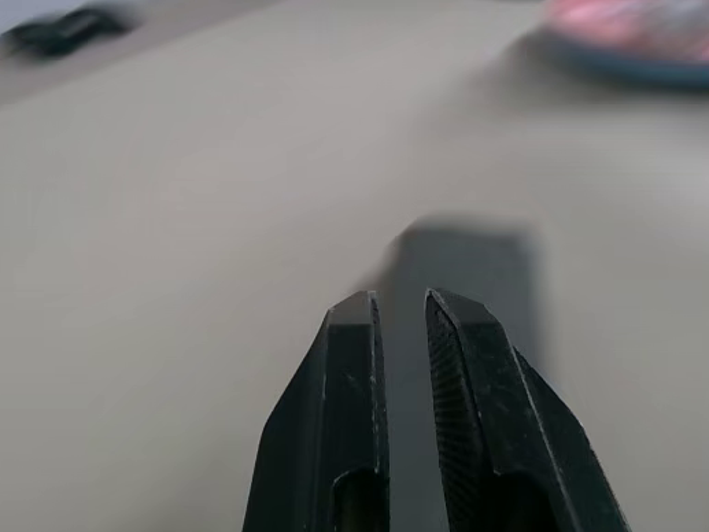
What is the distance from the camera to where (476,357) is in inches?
2.83

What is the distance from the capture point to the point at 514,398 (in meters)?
0.07

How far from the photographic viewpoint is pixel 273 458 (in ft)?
0.20

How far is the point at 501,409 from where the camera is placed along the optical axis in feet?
0.21
